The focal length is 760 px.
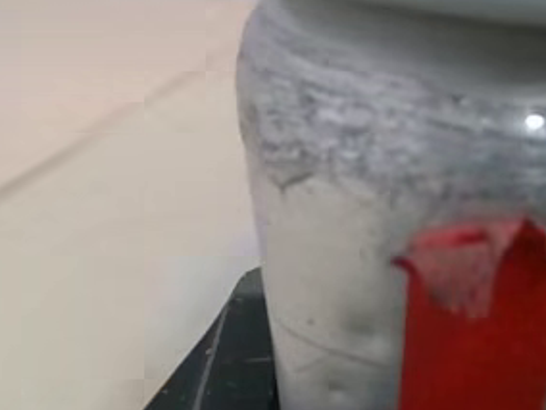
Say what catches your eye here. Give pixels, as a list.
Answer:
- jar [527, 339]

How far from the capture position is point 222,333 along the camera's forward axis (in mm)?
73

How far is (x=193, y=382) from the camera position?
69 mm

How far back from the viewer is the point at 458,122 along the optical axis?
2.05 inches

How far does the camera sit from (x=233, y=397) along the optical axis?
0.216 ft

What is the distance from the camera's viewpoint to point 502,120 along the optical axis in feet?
0.168

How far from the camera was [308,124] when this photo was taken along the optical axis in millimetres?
56

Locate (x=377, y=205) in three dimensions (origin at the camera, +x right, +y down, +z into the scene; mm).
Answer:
(7, 0, 53)

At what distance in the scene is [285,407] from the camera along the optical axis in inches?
2.47

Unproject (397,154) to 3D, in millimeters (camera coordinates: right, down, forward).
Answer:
(9, -4, 53)

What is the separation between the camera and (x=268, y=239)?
0.060m
